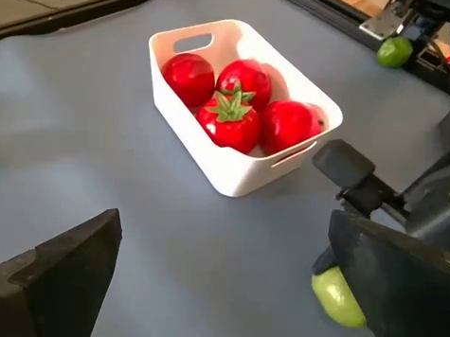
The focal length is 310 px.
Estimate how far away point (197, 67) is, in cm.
34.6
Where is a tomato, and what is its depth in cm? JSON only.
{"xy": [189, 75], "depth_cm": 34.1}
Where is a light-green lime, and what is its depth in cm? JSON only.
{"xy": [395, 51], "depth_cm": 51.6}
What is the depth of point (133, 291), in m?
0.255
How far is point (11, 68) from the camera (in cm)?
38.0
